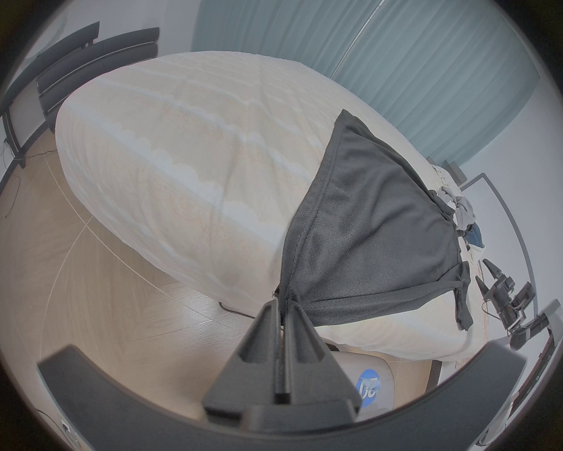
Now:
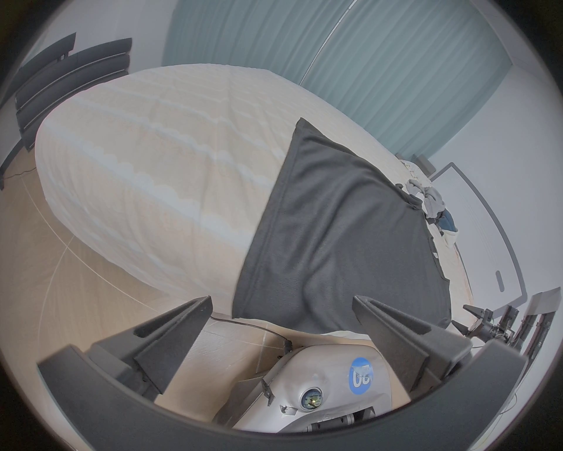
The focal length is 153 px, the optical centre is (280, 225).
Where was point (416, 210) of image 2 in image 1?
[448, 220]
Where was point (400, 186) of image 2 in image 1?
[434, 192]
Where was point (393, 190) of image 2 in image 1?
[428, 196]
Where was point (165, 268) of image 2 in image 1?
[178, 258]
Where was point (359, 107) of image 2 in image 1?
[392, 106]
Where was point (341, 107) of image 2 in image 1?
[373, 104]
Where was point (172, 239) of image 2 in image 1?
[188, 226]
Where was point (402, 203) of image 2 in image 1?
[435, 210]
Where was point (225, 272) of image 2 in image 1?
[245, 271]
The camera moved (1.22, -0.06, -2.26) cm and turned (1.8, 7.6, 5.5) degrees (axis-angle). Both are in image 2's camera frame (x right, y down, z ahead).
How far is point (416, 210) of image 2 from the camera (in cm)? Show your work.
In image 1: (448, 220)
Lens distortion: too large to triangulate
Depth ≈ 45.4 cm
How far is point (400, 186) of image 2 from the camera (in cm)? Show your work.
In image 1: (434, 192)
Lens distortion: too large to triangulate
Depth ≈ 46.7 cm
